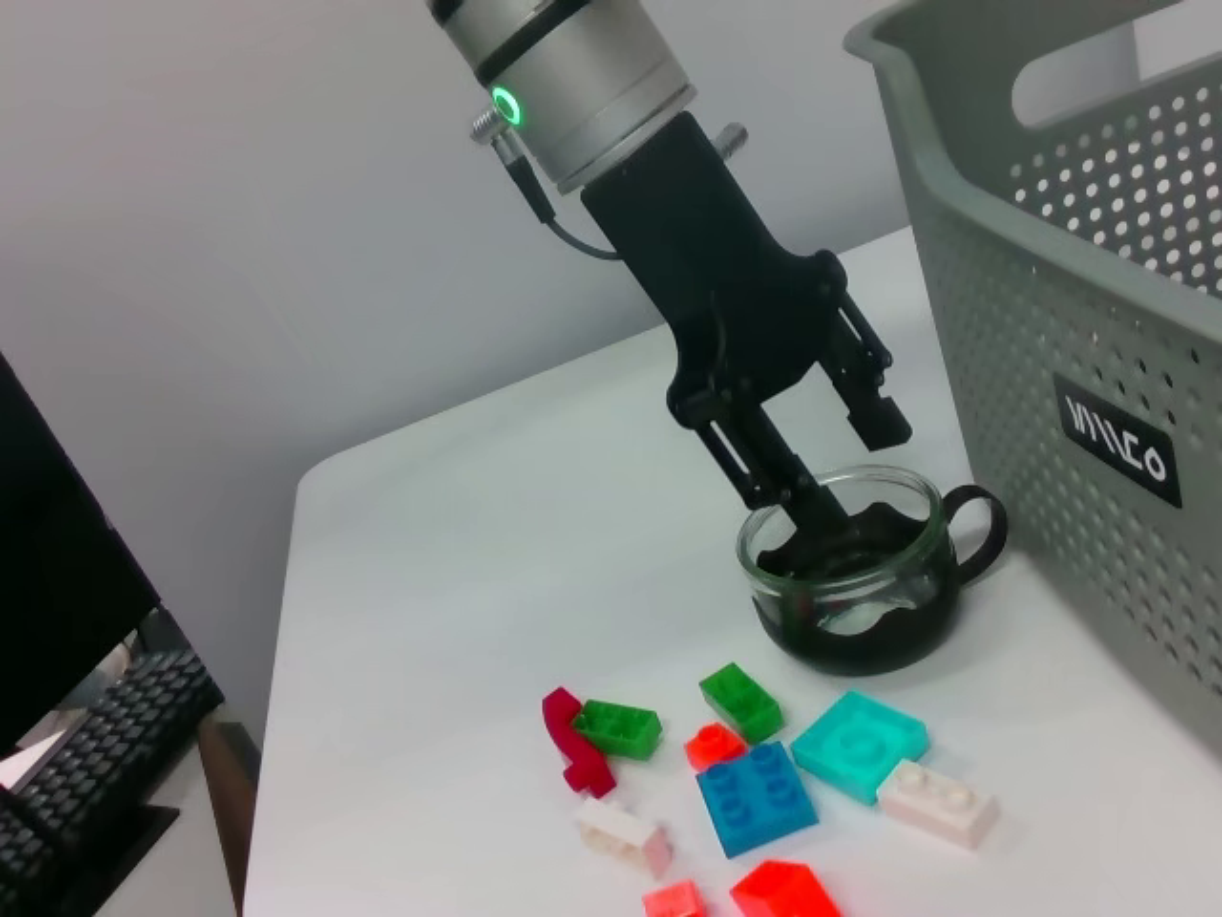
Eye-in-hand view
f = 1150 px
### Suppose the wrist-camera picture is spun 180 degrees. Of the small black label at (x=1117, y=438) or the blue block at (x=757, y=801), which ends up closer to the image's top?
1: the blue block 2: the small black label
1

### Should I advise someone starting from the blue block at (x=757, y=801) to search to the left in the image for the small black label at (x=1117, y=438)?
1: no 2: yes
1

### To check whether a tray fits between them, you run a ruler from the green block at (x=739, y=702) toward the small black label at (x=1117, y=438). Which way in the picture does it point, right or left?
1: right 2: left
1

